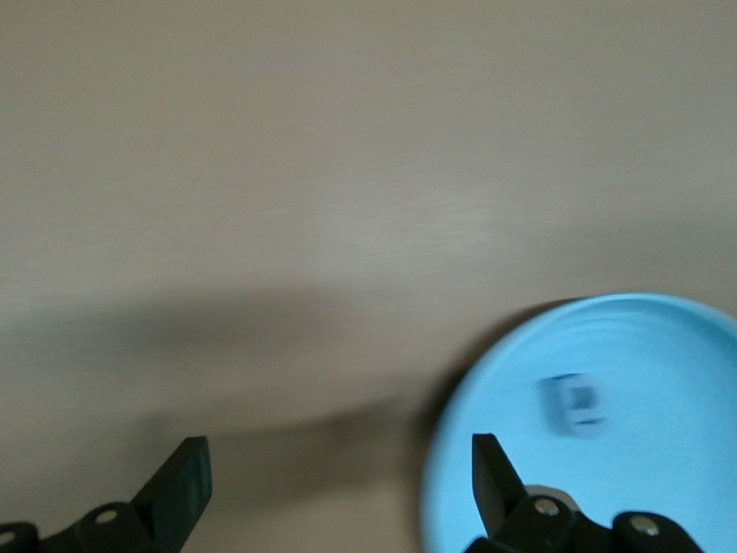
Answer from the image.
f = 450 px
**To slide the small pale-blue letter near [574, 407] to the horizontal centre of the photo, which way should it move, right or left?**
left

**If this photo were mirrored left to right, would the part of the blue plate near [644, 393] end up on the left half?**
yes

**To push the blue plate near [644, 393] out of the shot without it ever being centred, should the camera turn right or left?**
left

